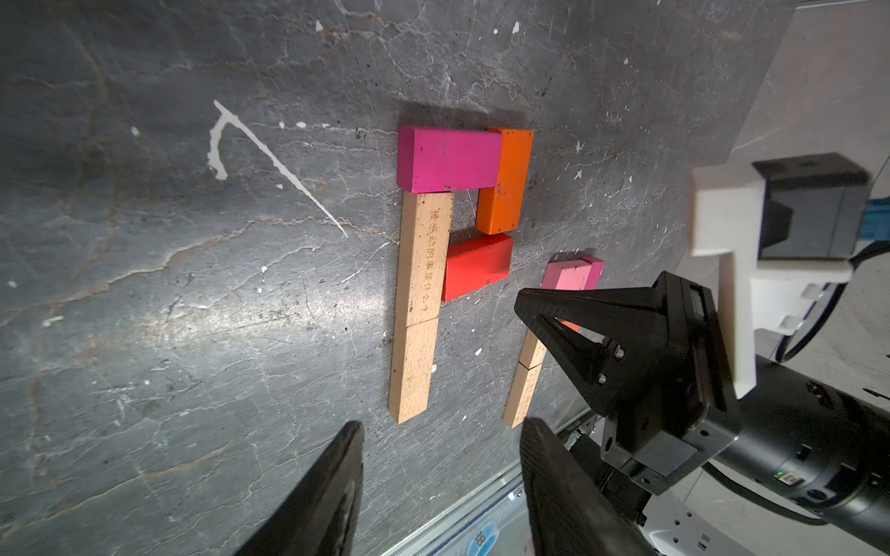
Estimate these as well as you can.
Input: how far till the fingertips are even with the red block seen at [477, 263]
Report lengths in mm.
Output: Roughly 120 millimetres.
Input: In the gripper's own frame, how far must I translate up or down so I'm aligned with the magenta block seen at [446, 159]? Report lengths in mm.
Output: Move 62 millimetres up.
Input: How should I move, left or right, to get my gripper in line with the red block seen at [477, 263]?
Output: That's right.
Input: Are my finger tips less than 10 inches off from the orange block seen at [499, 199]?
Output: yes
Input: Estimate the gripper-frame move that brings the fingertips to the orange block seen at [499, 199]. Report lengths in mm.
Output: Move 34 millimetres right, 35 millimetres up and 129 millimetres forward.
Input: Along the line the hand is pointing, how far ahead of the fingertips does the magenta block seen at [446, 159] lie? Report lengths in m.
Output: Close to 0.102 metres.
